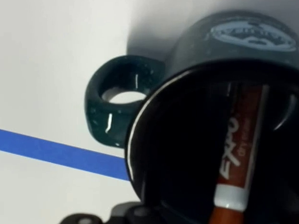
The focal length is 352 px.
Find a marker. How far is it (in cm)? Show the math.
Location: (241, 146)
Opposite edges: (219, 171), (251, 178)
Span in the image = sqrt((251 - 219)^2 + (178 - 171)^2) = 33 px
Physical span ≈ 1.6 cm
Depth = focal length * physical span / span in the image = 352 * 1.6 / 33 = 17.1 cm
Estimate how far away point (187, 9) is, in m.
0.210
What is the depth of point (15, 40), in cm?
24.3
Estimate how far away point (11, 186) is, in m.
0.332
